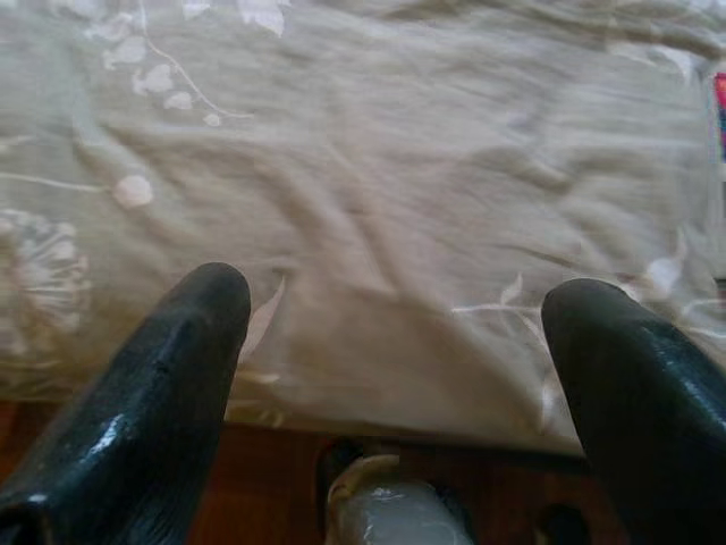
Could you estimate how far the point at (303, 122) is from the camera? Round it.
27 centimetres
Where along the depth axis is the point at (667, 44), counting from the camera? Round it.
31 centimetres
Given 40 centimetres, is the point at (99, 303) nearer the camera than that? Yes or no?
yes
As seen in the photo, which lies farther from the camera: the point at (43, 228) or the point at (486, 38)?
the point at (486, 38)
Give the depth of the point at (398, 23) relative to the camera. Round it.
29 centimetres
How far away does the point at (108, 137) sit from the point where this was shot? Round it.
26 centimetres
